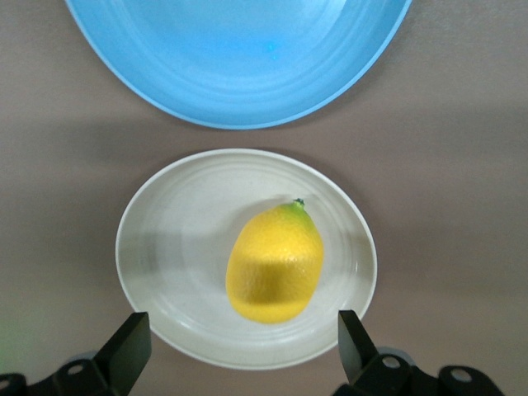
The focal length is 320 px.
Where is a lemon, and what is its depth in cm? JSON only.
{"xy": [275, 259], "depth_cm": 19.8}
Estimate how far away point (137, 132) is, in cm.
23.2
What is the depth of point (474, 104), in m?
0.21
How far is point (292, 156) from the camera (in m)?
0.23
